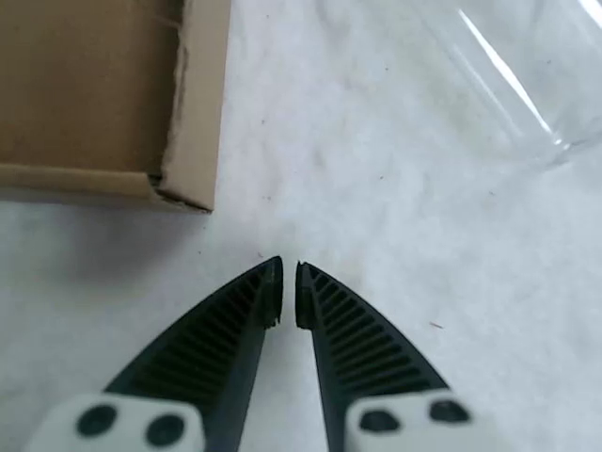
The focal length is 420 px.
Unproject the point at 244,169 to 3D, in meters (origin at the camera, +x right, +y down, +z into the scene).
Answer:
(-0.025, -0.021, 0.158)

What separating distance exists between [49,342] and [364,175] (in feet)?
0.42

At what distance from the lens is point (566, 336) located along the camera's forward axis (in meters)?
0.15

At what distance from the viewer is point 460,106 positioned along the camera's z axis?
15.8 cm

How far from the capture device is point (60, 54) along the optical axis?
16.1cm

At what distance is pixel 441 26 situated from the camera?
0.16m

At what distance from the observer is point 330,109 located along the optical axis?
0.521ft

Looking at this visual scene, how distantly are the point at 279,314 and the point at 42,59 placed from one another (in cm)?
13.1

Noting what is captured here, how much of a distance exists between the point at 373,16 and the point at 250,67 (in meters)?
0.05

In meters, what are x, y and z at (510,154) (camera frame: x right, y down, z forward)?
(0.073, -0.026, 0.156)

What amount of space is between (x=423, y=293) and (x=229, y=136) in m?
0.09

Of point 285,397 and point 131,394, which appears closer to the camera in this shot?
point 131,394

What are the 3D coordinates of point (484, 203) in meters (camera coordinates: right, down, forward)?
(0.064, -0.008, 0.155)

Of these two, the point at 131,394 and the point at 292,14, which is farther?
the point at 292,14

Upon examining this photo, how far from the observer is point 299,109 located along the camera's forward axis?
0.16m

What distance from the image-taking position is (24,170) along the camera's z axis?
0.309 feet

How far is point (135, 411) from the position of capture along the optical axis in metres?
0.07

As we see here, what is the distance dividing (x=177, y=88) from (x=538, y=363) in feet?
0.48

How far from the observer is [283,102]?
0.523ft

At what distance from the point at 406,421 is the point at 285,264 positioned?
8.8 cm
